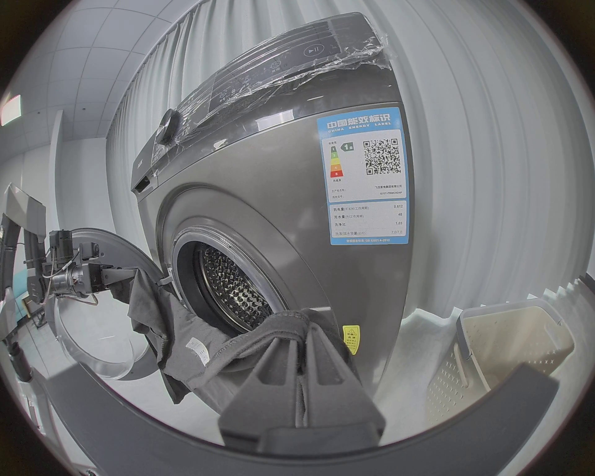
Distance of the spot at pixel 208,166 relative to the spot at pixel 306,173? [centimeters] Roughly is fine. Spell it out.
Thirteen centimetres.
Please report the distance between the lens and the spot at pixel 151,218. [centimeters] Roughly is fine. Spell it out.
Thirty centimetres.
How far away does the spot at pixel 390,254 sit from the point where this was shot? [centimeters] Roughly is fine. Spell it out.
Thirteen centimetres.
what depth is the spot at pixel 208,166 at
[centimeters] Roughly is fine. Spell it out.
Seventeen centimetres.
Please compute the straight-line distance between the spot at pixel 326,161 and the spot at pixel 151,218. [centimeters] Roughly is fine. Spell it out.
Forty-one centimetres.
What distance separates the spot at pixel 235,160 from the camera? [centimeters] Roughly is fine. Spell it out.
Sixteen centimetres.
